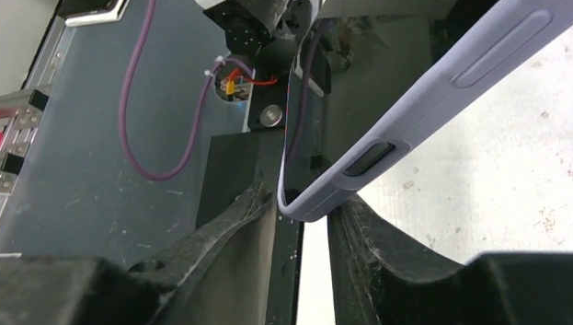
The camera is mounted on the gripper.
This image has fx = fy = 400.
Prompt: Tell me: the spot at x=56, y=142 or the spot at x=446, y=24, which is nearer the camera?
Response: The spot at x=446, y=24

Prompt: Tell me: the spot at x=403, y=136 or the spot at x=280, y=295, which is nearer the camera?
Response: The spot at x=403, y=136

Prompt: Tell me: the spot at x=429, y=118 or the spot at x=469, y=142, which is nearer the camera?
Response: The spot at x=429, y=118

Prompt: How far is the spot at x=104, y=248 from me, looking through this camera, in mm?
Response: Around 535 millimetres

